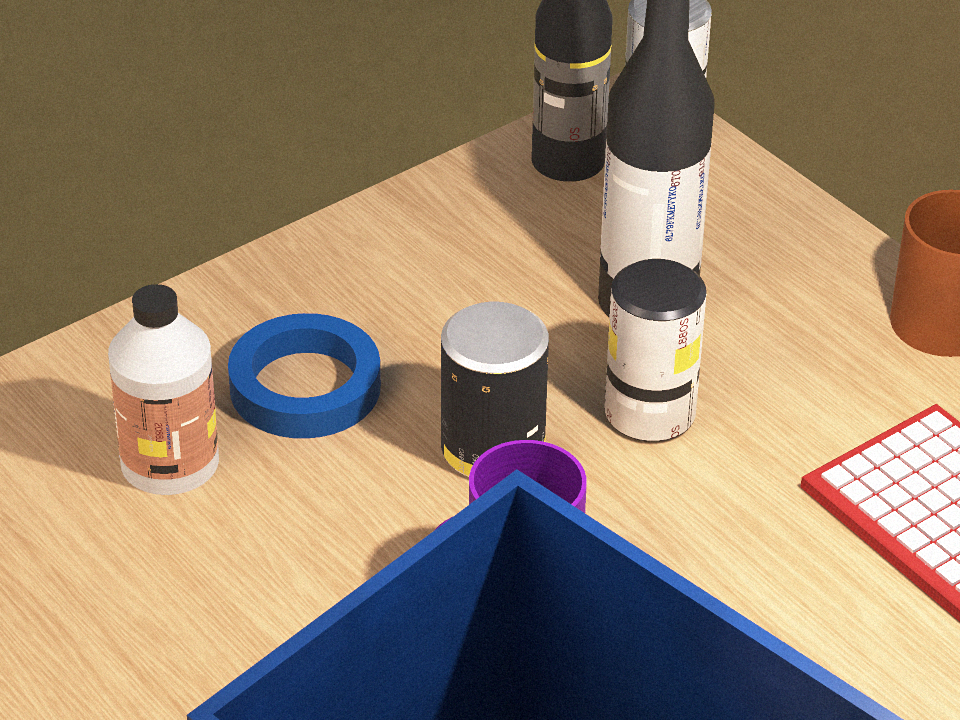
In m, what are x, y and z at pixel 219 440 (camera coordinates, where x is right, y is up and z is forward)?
(-0.186, -0.058, 1.867)

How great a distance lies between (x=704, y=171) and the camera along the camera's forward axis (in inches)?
74.20

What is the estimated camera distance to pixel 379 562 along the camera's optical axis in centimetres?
177.7

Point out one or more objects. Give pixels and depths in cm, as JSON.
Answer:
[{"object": "bottle", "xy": [163, 396], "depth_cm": 176.3}]

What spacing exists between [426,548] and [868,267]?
2.159 feet

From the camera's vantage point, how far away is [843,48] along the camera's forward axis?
11.289 ft

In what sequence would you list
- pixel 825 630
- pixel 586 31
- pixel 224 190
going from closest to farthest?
pixel 825 630, pixel 586 31, pixel 224 190

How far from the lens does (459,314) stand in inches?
71.01

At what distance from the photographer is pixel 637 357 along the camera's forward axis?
1.816m

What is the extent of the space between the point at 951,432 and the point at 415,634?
0.519m

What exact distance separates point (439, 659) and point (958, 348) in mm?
575

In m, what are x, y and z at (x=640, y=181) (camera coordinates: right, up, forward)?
(0.115, 0.128, 1.871)

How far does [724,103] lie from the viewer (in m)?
3.346

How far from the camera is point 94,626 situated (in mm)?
1731

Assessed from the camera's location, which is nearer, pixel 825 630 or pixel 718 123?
pixel 825 630

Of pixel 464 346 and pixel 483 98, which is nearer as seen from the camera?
pixel 464 346

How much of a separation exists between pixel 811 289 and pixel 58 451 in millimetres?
584

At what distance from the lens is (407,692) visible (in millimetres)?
1536
